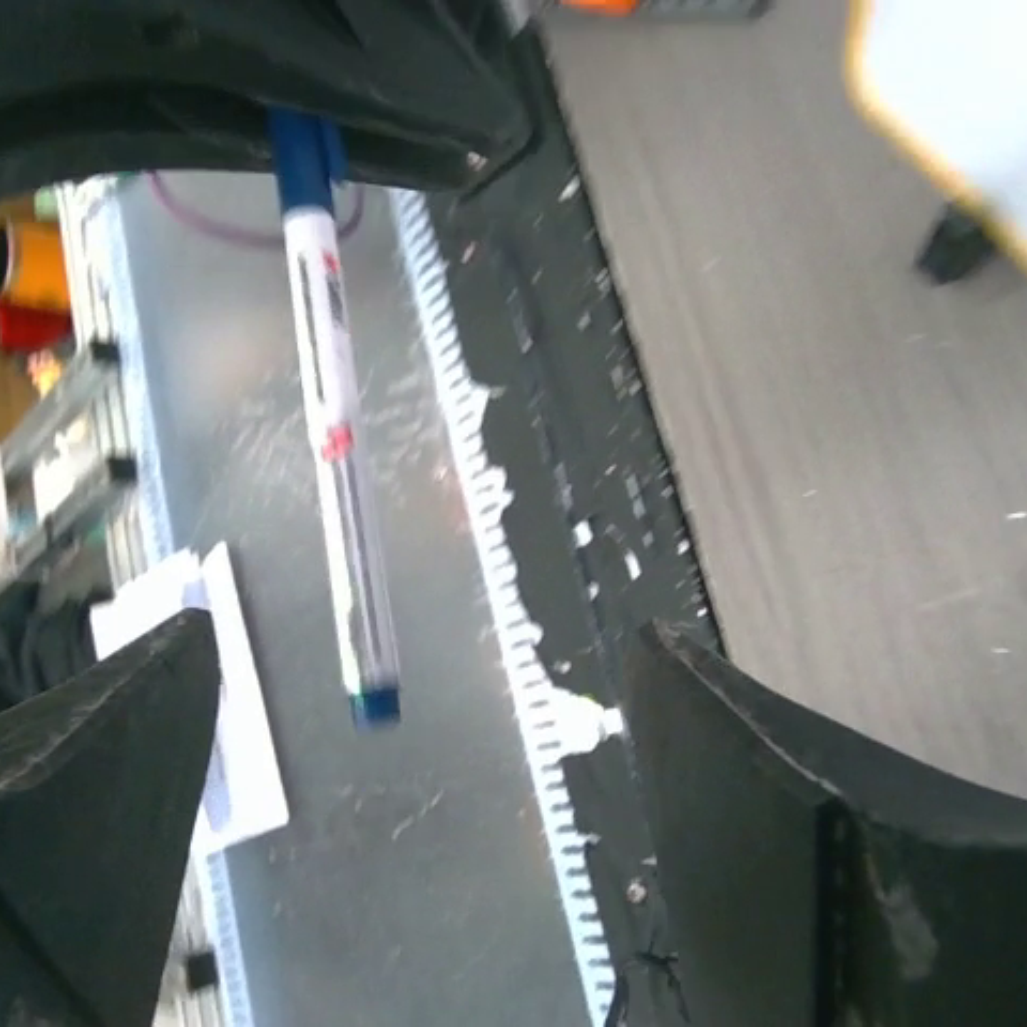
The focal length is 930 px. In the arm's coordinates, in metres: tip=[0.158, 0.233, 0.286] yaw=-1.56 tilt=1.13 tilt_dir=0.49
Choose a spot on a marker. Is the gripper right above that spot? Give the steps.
Marker: pixel (309, 148)
Spot straight below the gripper: (948, 599)
Gap right in the picture: about -0.036 m
Gap up in the picture: about 0.094 m
Picture right, in the arm's axes = (cos(yaw), sin(yaw)) = (cos(-1.56), sin(-1.56)) = (0.011, -1.000)
Picture up, in the arm's axes = (-sin(yaw), cos(yaw)) = (1.000, 0.011)
Move = gap right * picture right + gap up * picture up = -0.036 * (0.011, -1.000) + 0.094 * (1.000, 0.011) = (0.094, 0.037) m
Target = tip + move = (0.158, 0.233) + (0.094, 0.037) = (0.252, 0.270) m
Length of the move = sqrt(0.094^2 + 0.037^2) = 0.101 m
Lined up (within 0.02 m)? 0.101 >= 0.02, so no
